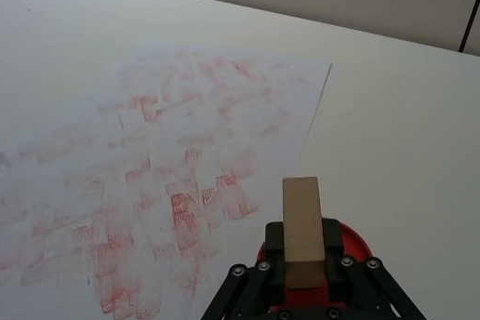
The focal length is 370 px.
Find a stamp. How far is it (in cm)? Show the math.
Location: (303, 232)
Edges: (300, 178), (306, 287)
Span in pixels = √((306 − 300)² + (287 − 178)²) = 109 px
Physical span ≈ 5.0 cm
Depth = focal length × physical span / span in pixels = 370 × 5.0 / 109 = 17.0 cm
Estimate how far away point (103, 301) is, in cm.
18.5
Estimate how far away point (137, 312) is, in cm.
18.2
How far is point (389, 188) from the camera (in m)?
0.251
